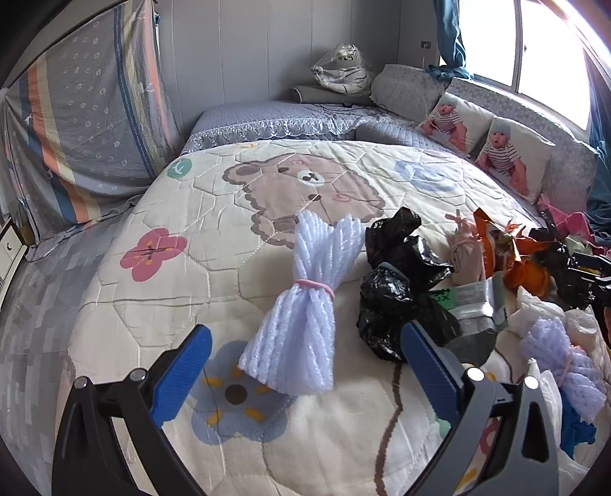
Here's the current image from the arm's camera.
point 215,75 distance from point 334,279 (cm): 213
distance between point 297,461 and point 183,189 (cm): 36
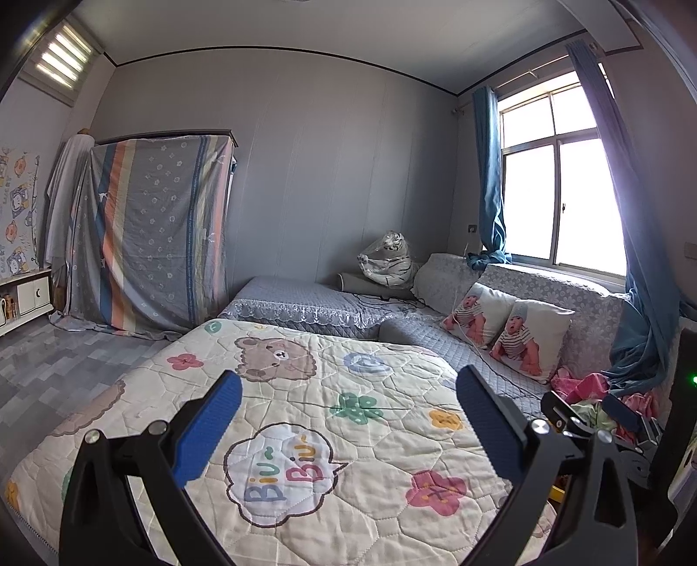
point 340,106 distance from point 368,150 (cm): 58
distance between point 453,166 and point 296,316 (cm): 241
